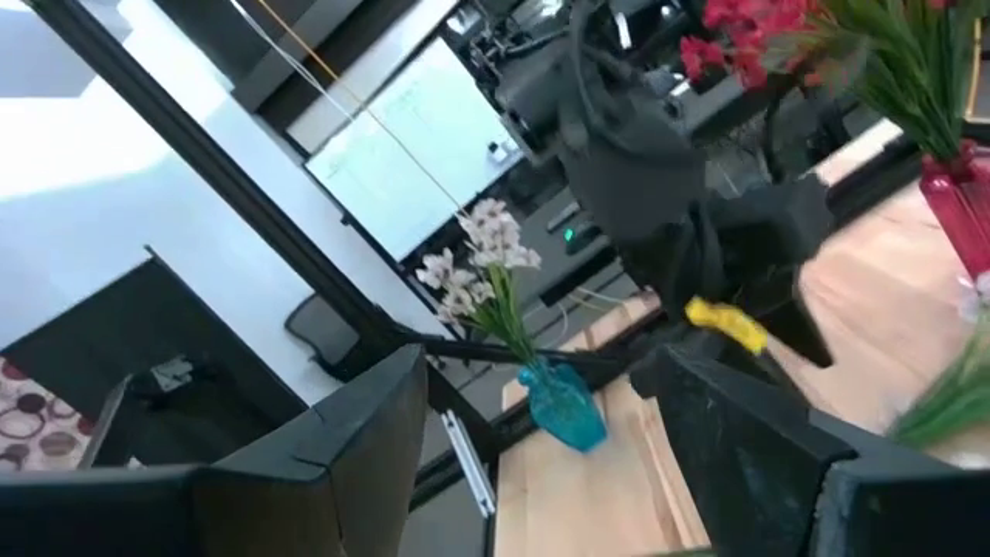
**Check the distance from my fingertips to the yellow tag. Round it.**
roughly 21 cm

